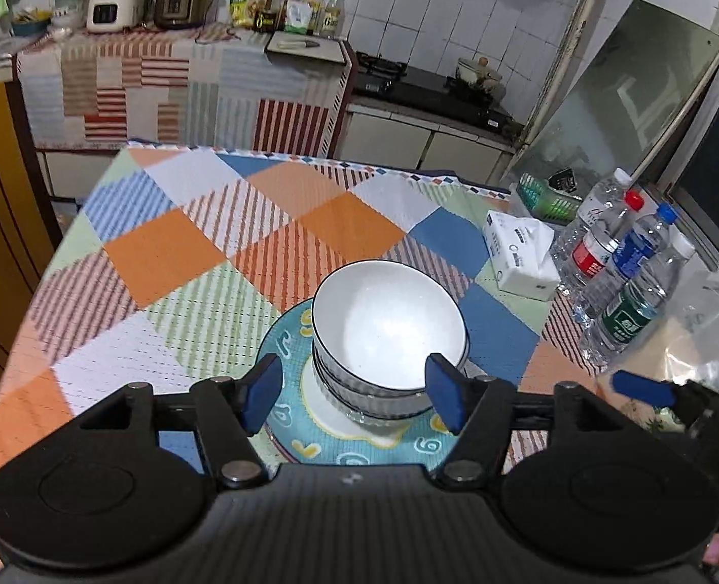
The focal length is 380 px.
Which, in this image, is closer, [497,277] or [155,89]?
[497,277]

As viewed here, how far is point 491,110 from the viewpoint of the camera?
4.442 ft

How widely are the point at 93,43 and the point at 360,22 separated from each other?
3.601 feet

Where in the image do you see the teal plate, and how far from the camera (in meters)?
(290, 345), 0.343 meters

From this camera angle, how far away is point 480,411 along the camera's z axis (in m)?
0.084

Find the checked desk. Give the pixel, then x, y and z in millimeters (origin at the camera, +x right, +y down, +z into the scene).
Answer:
(167,259), at (-228, -37, 407)

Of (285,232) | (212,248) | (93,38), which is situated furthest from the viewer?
(93,38)

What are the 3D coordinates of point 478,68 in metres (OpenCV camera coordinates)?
(0.512, -0.935, 1.335)

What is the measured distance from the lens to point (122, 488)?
1.92 inches

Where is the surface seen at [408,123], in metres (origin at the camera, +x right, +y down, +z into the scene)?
(0.187, -0.625, 1.301)

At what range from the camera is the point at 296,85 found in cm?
113.5

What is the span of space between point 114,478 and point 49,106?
163.8 cm

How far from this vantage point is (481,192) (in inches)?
27.83

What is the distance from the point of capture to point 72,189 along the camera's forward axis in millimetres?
1254

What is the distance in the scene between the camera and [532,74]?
4.343 feet

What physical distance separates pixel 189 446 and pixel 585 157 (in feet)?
3.746

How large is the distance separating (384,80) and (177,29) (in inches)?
32.69

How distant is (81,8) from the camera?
88.6 cm

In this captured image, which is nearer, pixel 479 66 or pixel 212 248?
pixel 212 248
